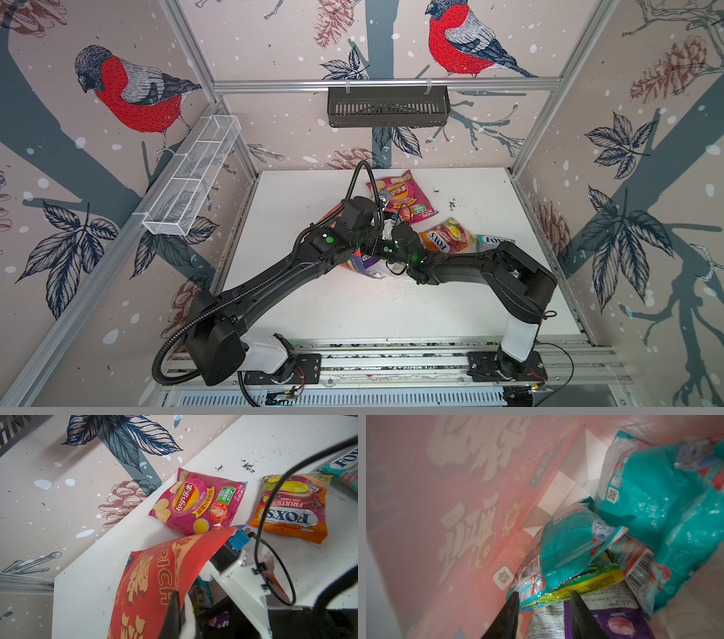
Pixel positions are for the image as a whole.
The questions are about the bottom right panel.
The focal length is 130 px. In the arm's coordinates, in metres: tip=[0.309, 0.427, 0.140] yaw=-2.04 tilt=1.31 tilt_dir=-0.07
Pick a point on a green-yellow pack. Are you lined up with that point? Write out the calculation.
Green-yellow pack: at (588, 584)
Spot straight below the gripper: (593, 602)
Gap right in the image ≈ 0.012 m (measured in the arm's xy plane; from this camera angle, the point appears left of the landing spot)
Gap up in the image ≈ 0.011 m
Image right, in the arm's axes = (cos(yaw), sin(yaw)) = (cos(-2.04), sin(-2.04)) = (-0.452, -0.892)
Image up, in the arm's axes = (-sin(yaw), cos(yaw)) = (0.892, -0.452)
Move = gap right · image right + gap up · image up = 0.012 · (-0.452, -0.892) + 0.011 · (0.892, -0.452) = (0.004, -0.016) m
Goal = tip + move = (0.309, 0.427) + (0.004, -0.016) = (0.313, 0.411) m
Distance to move = √(0.004² + (-0.016)²) = 0.016 m
Lined up (within 0.02 m)? 0.016 < 0.02, so yes
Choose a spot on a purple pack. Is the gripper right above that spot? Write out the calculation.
Purple pack: at (607, 622)
Spot straight below the gripper: (593, 602)
Gap right in the image ≈ 0.009 m
Gap up in the image ≈ -0.015 m
Image right, in the arm's axes = (cos(yaw), sin(yaw)) = (cos(-2.04), sin(-2.04)) = (-0.452, -0.892)
Image up, in the arm's axes = (-sin(yaw), cos(yaw)) = (0.892, -0.452)
Move = gap right · image right + gap up · image up = 0.009 · (-0.452, -0.892) + (-0.015) · (0.892, -0.452) = (-0.017, -0.001) m
Goal = tip + move = (0.309, 0.427) + (-0.017, -0.001) = (0.292, 0.426) m
Distance to move = √((-0.017)² + (-0.001)²) = 0.017 m
Lined up (within 0.02 m)? 0.017 < 0.02, so yes
